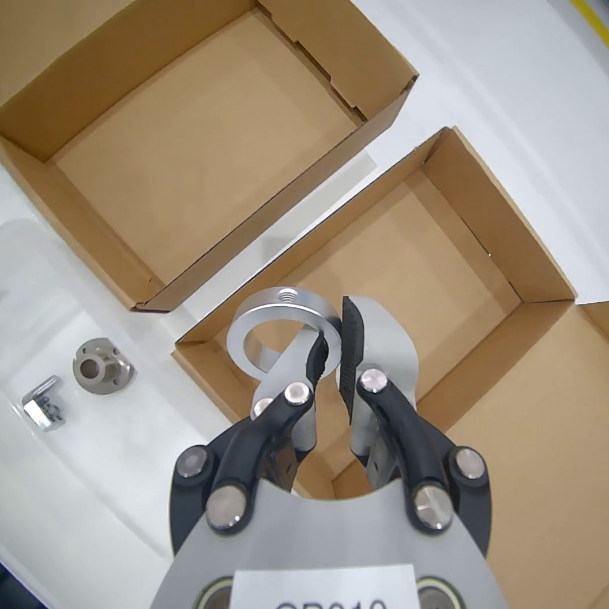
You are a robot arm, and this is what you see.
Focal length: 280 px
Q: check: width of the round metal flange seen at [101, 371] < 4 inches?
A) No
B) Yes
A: B)
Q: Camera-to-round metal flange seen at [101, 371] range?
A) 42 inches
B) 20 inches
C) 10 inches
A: C)
